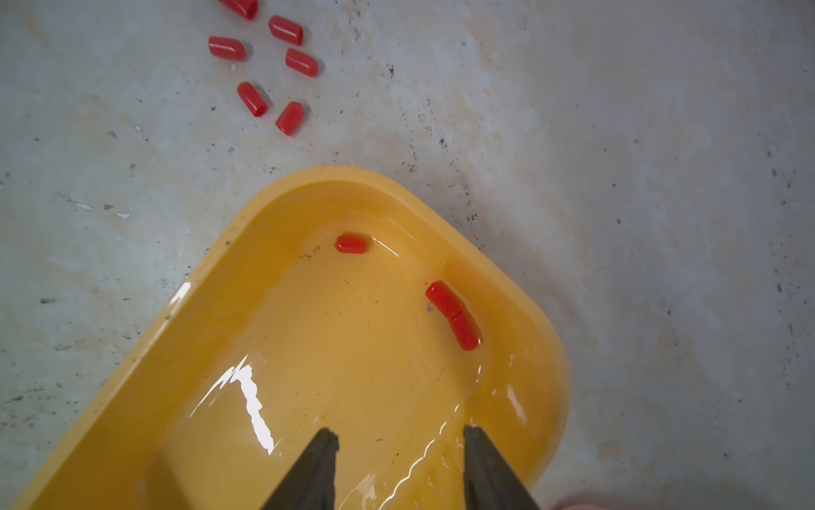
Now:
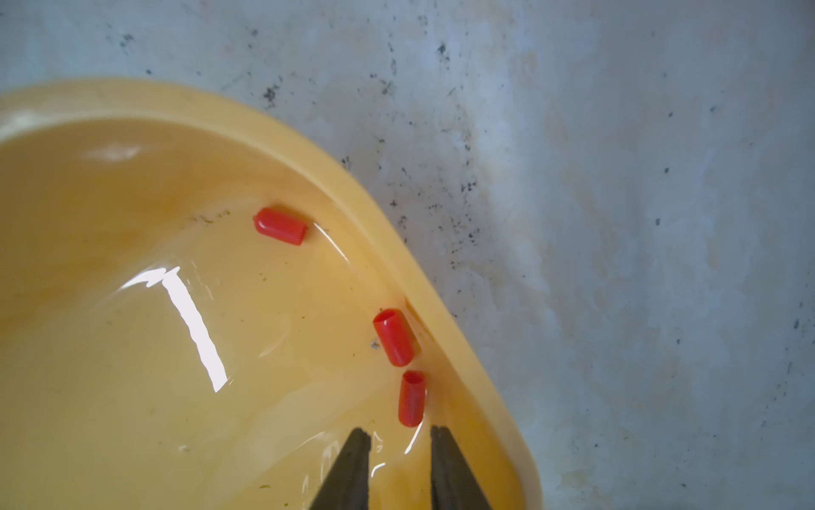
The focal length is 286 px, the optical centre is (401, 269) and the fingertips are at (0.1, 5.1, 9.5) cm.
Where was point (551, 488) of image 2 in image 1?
[590, 459]
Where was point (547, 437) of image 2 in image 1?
[575, 406]
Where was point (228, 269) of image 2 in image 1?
[325, 284]
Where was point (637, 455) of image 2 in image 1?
[665, 423]
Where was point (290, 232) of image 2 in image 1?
[357, 246]
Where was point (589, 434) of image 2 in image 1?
[613, 403]
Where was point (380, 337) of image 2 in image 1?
[432, 301]
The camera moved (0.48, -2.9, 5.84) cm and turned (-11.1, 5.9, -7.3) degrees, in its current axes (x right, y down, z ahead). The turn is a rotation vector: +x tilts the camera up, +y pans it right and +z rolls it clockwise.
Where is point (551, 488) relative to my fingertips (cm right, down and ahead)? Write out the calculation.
In image 1: (590, 459)
Lens distortion: small
With the camera's turn undone = (590, 459) rotated by (11.1, -5.9, 7.3) degrees = (516, 397)
Disparity in y = 397 - 488 = -91 px
Pixels from centre = 397 - 269 = 128 px
Depth = (focal length * move down - pixels from centre * move ahead) / disparity = (286 * (-2.9) - 128 * 5.84) / (-91) = (-829.4 - 747.52) / (-91) = -1576.92 / (-91) = 17.3 cm
Right of the camera: about 9.1 cm
Down from the camera: about 12.3 cm
From the fingertips = (right, down, depth) - fingertips = (9.1, 12.3, 17.3) - (0.1, 5.1, 9.5) = (9.0, 7.2, 7.8) cm
Between the fingers? no
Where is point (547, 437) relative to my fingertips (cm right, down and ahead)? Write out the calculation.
In image 1: (575, 406)
Lens distortion: small
With the camera's turn undone = (575, 406) rotated by (11.1, -5.9, 7.3) degrees = (513, 354)
Disparity in y = 354 - 437 = -83 px
Pixels from centre = 354 - 269 = 85 px
Depth = (focal length * move down - pixels from centre * move ahead) / disparity = (286 * (-2.9) - 85 * 5.84) / (-83) = (-829.4 - 496.4) / (-83) = -1325.8 / (-83) = 16.0 cm
Right of the camera: about 8.3 cm
Down from the camera: about 8.8 cm
From the fingertips = (right, down, depth) - fingertips = (8.3, 8.8, 16.0) - (0.1, 5.1, 9.5) = (8.2, 3.7, 6.5) cm
Between the fingers? no
